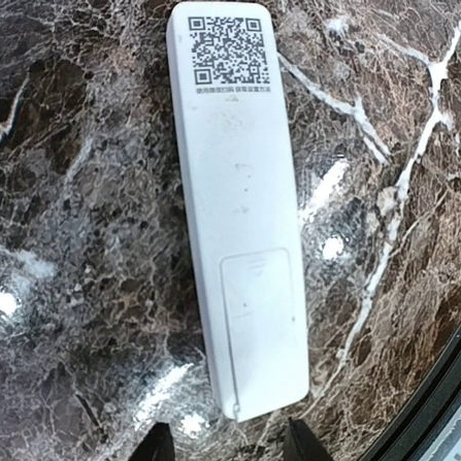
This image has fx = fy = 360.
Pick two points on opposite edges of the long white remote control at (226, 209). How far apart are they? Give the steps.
Physical span ~ 3.6 cm
Opposite edges: (186, 214), (296, 201)
Span in the image = sqrt((296 - 186)**2 + (214 - 201)**2) = 111 px
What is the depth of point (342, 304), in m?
0.150
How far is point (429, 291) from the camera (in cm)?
16.5
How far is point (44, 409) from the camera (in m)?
0.123
